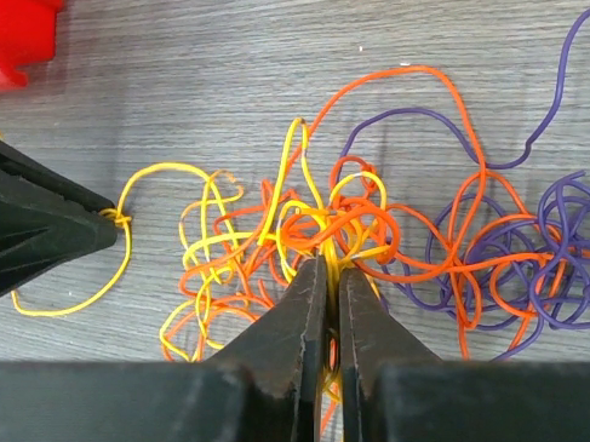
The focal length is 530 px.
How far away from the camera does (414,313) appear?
205 mm

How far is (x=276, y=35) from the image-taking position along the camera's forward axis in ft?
0.801

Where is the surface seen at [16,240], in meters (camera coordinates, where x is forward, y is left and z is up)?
(0.228, 0.115, -0.008)

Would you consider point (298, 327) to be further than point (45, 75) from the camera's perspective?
No

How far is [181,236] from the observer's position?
26.1 cm

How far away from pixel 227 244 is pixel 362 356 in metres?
0.170

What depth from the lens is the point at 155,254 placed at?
26.9 centimetres

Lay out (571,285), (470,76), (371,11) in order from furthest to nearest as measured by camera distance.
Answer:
(371,11) → (470,76) → (571,285)

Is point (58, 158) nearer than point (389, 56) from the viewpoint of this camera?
No

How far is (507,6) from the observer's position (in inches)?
7.70

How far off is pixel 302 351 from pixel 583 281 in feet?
0.435

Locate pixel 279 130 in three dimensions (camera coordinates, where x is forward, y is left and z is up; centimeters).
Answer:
(24.0, 0.7, 4.1)

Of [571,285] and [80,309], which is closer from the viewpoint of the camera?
[571,285]

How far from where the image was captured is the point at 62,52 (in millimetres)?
312

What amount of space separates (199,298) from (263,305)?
0.114 ft

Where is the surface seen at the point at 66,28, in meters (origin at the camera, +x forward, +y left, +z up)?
(0.312, 0.131, 0.111)

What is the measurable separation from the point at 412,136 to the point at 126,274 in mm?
162

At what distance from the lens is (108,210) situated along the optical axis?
0.274 metres

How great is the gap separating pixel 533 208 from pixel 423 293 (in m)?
0.053

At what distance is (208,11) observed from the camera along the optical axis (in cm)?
26.4

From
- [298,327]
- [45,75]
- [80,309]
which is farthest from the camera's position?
[45,75]

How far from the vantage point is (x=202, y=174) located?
257mm

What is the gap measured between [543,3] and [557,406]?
0.200 metres
